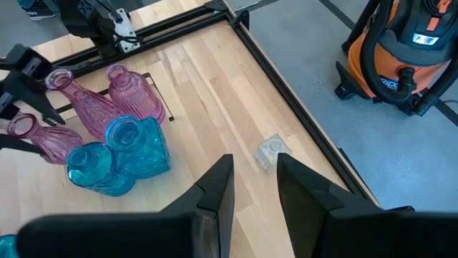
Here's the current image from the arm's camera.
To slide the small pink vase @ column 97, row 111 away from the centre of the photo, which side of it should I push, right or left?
Right
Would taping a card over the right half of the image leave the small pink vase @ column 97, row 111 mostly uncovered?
Yes
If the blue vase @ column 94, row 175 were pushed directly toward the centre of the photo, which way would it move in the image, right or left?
Right
